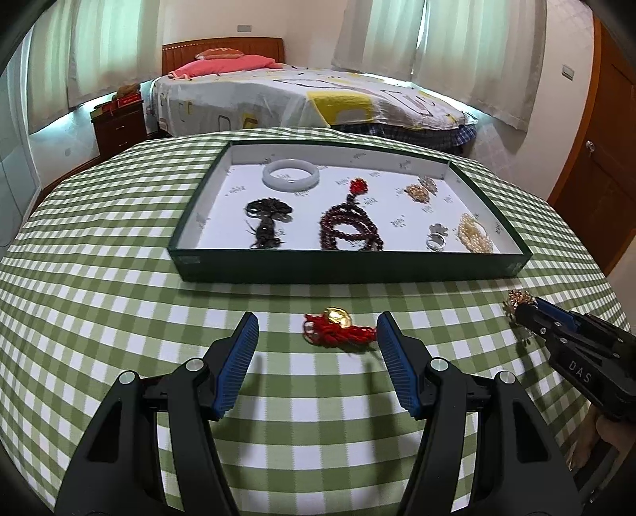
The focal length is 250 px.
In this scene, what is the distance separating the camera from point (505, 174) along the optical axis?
49.10 inches

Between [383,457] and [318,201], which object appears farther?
[318,201]

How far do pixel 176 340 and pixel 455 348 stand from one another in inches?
7.52

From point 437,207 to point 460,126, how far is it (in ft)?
4.218

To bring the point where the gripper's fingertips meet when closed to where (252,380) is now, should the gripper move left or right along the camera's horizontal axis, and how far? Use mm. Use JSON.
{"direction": "left", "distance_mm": 38}

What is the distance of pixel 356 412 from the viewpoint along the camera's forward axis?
0.116 m

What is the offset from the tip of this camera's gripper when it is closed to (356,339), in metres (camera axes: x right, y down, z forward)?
(0.023, 0.015, 0.010)

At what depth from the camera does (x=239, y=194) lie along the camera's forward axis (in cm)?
24.9

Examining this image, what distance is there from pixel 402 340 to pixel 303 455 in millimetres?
81

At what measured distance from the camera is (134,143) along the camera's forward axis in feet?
4.570

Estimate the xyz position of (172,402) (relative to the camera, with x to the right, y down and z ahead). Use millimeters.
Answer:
(-43, 44, 54)

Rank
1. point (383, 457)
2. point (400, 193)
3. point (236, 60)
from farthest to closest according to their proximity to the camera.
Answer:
point (236, 60) > point (400, 193) > point (383, 457)

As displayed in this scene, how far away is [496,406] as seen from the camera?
51mm

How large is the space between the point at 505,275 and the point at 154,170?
474 millimetres

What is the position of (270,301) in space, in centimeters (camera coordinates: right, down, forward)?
(-3.3, 3.1, 16.4)

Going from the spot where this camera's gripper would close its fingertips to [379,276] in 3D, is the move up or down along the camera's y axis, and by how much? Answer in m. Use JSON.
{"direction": "up", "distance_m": 0.020}

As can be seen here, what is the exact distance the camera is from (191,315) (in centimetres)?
14.8

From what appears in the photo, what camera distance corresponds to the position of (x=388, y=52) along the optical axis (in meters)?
1.292

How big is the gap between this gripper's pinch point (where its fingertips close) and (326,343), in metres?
0.025

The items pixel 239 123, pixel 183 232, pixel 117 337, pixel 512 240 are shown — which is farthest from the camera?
pixel 239 123

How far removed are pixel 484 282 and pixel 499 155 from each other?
1.640m

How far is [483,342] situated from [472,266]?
0.066 m

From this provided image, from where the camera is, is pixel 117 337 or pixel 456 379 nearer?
pixel 456 379

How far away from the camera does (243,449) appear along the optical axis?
0.309 ft

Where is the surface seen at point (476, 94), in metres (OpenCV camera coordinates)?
(0.999, -1.031, 1.055)

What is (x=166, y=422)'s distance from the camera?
9.5 centimetres
